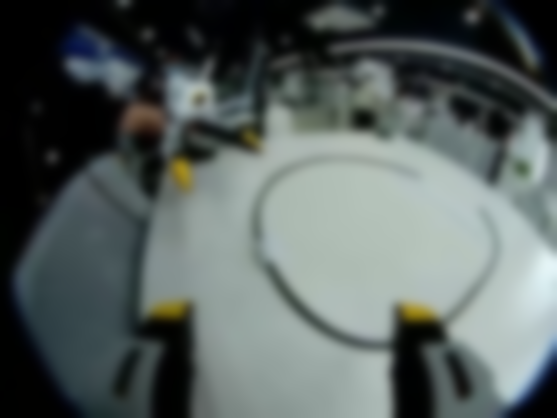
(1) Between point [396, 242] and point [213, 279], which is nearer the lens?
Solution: point [213, 279]
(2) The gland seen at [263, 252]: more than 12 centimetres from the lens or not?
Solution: yep
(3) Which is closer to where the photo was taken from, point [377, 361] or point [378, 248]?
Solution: point [377, 361]
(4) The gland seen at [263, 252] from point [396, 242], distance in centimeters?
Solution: 19.1 centimetres
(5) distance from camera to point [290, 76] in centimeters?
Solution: 463.9 centimetres
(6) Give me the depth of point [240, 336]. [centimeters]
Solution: 14.2 centimetres
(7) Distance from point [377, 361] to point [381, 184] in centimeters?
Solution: 35.7 centimetres
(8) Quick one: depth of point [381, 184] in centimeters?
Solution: 37.0 centimetres
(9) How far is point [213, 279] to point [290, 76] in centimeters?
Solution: 609.6 centimetres
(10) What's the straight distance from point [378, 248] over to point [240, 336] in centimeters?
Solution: 20.4 centimetres
